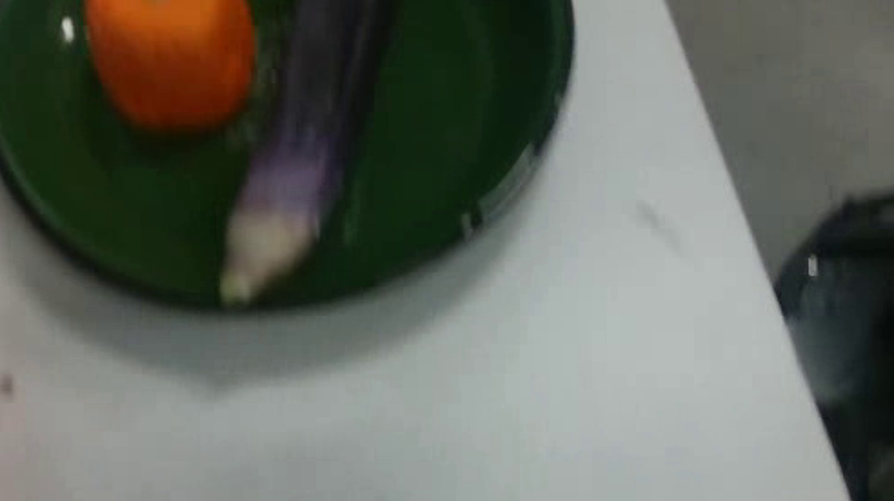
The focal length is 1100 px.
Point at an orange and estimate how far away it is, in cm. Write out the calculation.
Pixel: (169, 19)
Edge pixels: (88, 29), (253, 29)
Size in pixels = 253 − 88 = 165 px
Real size ≈ 6.4 cm
Depth = focal length × real size / size in pixels = 1100 × 6.4 / 165 = 42.7 cm
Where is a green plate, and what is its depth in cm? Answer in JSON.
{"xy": [133, 204], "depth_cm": 41.5}
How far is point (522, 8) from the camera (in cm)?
41.9
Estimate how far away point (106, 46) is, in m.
0.402
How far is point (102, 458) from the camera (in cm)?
38.3
